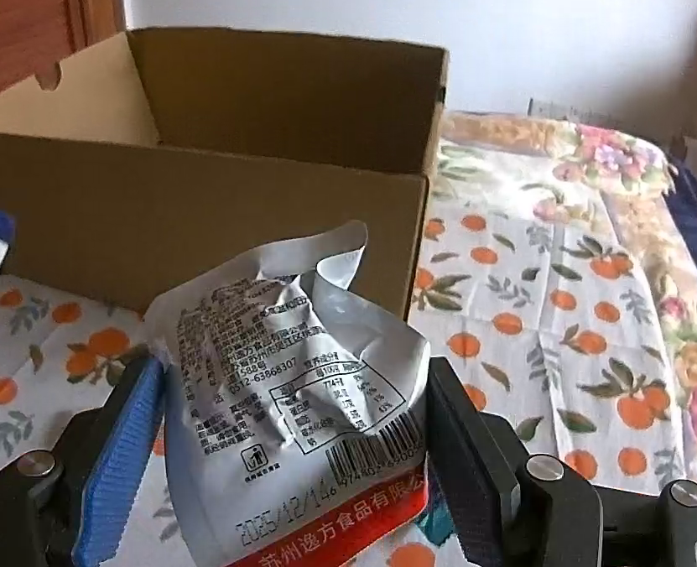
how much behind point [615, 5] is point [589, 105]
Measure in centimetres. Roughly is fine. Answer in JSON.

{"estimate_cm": 28}

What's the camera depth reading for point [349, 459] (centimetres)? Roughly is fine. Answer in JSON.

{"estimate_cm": 10}

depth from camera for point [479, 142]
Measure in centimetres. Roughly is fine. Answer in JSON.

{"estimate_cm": 116}

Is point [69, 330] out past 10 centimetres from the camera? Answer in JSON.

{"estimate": true}

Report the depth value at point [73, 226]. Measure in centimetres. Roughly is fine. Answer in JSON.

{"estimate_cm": 27}

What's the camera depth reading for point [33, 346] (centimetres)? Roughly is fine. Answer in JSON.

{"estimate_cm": 28}

